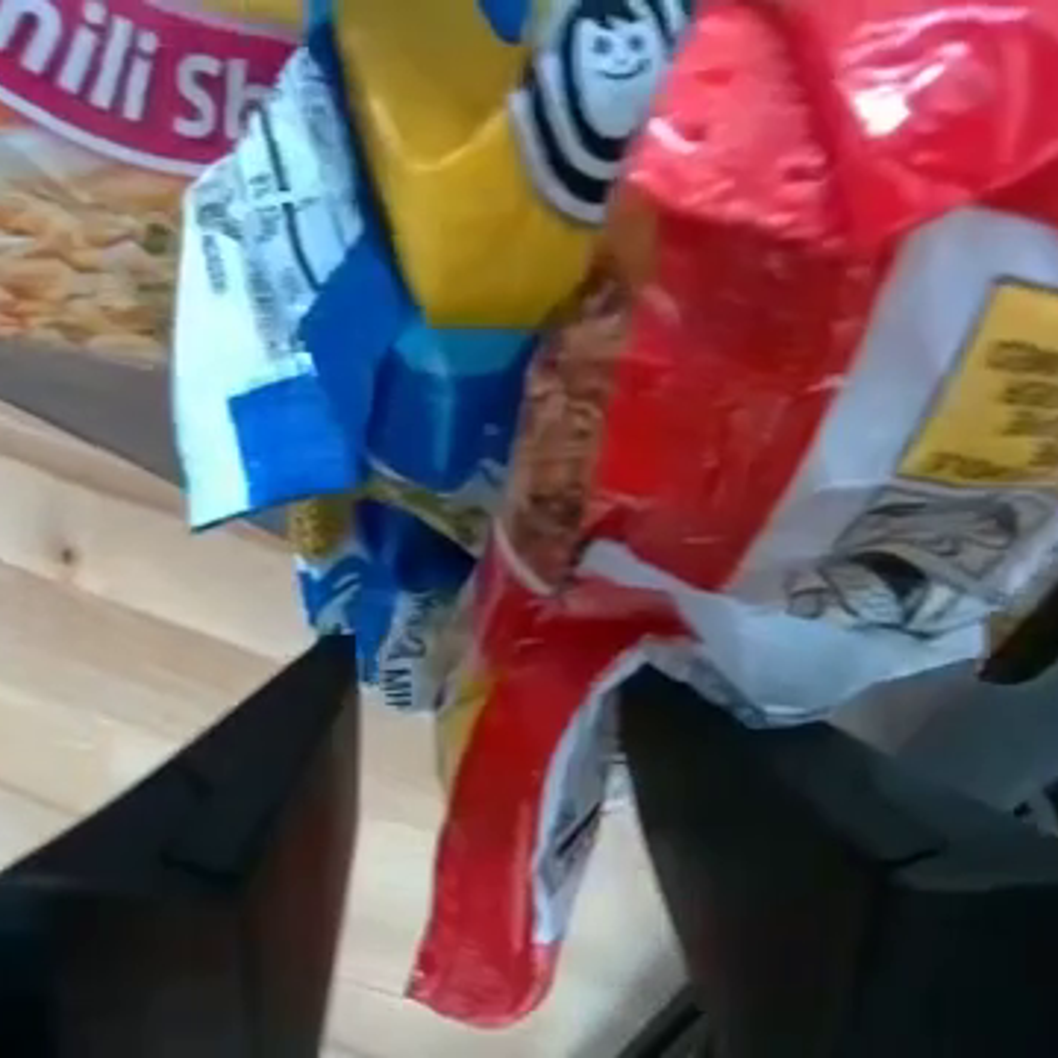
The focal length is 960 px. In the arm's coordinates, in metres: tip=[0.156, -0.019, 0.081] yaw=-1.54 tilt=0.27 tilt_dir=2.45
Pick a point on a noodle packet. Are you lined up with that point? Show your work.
Noodle packet: pixel (906, 342)
Where the gripper would land: (512, 686)
Offset right in the picture ≈ 0.024 m
Offset up in the picture ≈ 0.052 m
Picture right, in the arm's axes = (cos(yaw), sin(yaw)) = (cos(-1.54), sin(-1.54)) = (0.031, -1.000)
Picture up, in the arm's axes = (-sin(yaw), cos(yaw)) = (1.000, 0.031)
Move = offset right × picture right + offset up × picture up = 0.024 × (0.031, -1.000) + 0.052 × (1.000, 0.031) = (0.053, -0.022) m
New position = tip + move = (0.156, -0.019) + (0.053, -0.022) = (0.209, -0.041) m
Length of the move = √(0.053² + (-0.022)²) = 0.057 m
Lined up (within 0.02 m)? 0.057 ≥ 0.02, so no
